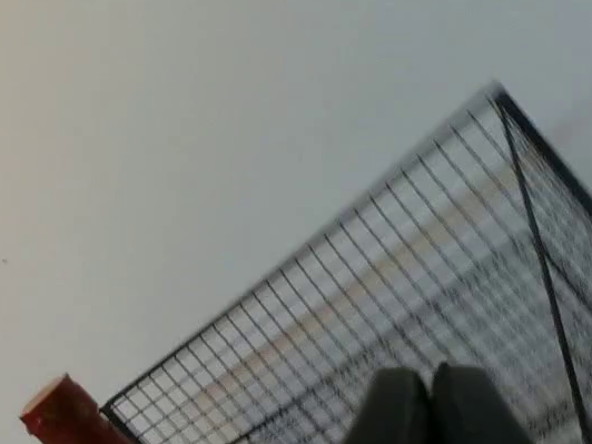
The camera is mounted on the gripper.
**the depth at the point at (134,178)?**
around 59.3 cm

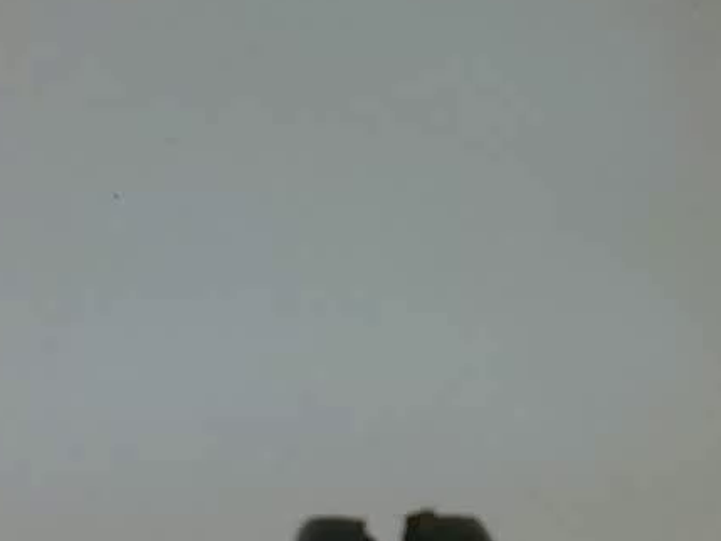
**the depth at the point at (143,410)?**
around 33.6 cm

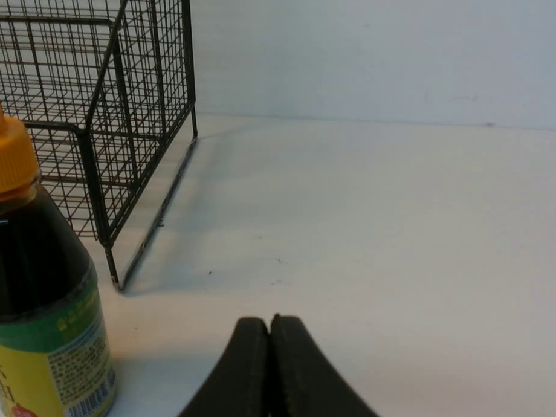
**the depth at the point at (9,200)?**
around 20.0 cm

